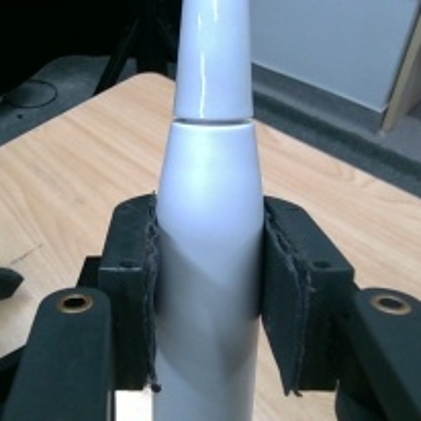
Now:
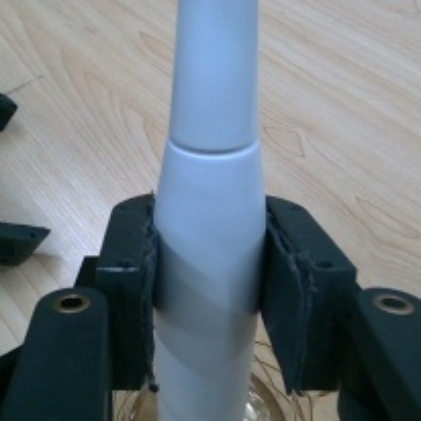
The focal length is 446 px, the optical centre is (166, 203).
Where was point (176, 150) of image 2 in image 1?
moved
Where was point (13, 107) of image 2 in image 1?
[20, 279]
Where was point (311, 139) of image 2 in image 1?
hidden
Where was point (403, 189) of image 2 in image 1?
hidden
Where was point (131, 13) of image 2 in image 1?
[113, 184]
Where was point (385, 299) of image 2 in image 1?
on the gripper
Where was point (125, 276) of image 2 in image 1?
on the gripper
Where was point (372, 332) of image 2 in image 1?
on the gripper
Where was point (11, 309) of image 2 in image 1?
out of view
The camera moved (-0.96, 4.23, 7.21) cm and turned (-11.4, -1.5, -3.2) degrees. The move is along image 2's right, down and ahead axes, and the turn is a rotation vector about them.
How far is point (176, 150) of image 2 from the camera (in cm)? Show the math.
Same point in image 1: it moved, so can't triangulate
Depth by eye ≈ 8.5 cm
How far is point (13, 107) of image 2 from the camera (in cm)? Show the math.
Same point in image 1: (20, 279)
Lens distortion: small
With the camera's turn undone = (20, 279) rotated by (11.4, 1.5, 3.2) degrees = (33, 182)
Parallax in y = 182 - 107 = 75 px
Pixels from centre = 182 - 203 = -21 px
Depth = (focal length · move down - pixels from centre · move ahead) / parallax = (446 · 4.23 - (-21) · 7.21) / 75 = (1886.58 - (-151.41)) / 75 = 2037.99 / 75 = 27.2 cm
